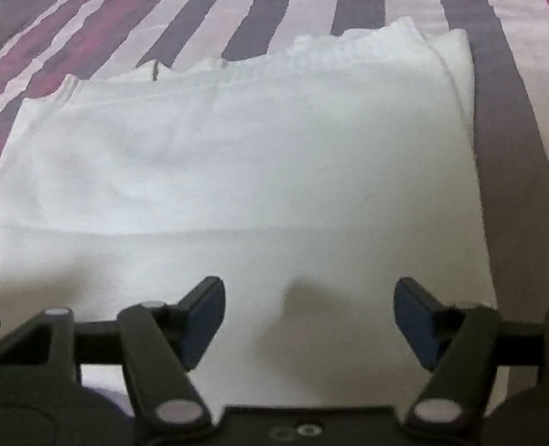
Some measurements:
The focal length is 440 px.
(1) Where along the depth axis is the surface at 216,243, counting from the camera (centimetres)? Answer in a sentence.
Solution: From where the picture was taken, the surface at 216,243 is about 24.6 centimeters away.
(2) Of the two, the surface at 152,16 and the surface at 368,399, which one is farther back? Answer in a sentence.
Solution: Looking at the surface at 152,16 and the surface at 368,399, the one further back is the surface at 152,16.
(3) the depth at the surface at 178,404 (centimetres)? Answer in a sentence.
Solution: The surface at 178,404 lies at roughly 6.2 centimeters from the camera.
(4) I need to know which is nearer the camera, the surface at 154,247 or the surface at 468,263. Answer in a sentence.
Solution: Out of the surface at 154,247 and the surface at 468,263, closest to the camera is the surface at 468,263.
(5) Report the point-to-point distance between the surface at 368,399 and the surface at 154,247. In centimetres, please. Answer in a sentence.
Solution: distance from the surface at 368,399 to the surface at 154,247 is roughly 15.0 centimeters
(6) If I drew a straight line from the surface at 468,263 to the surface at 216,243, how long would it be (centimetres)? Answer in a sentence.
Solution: Between the surface at 468,263 and the surface at 216,243, the distance is 13.5 centimeters.
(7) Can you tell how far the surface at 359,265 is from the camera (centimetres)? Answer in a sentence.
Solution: In this image, the depth of the surface at 359,265 is roughly 21.4 centimeters.
